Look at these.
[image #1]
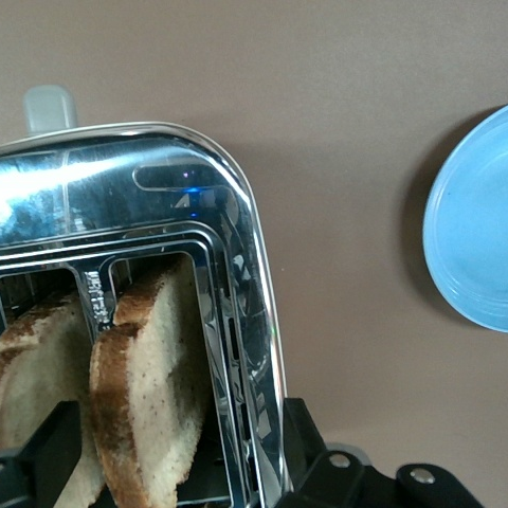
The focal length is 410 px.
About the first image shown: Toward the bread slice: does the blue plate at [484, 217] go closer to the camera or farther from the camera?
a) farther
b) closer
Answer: b)
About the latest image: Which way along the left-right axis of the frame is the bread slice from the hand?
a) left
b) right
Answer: a)
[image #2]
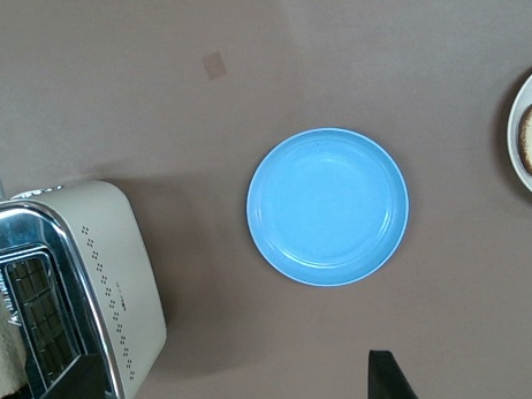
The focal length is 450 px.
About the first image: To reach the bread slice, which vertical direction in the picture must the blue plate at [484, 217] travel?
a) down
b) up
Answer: a)
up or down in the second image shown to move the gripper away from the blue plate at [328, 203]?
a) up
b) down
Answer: b)
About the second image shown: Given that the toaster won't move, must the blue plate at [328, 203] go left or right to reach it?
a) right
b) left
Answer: b)
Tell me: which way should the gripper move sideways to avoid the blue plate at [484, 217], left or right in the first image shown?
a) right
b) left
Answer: b)
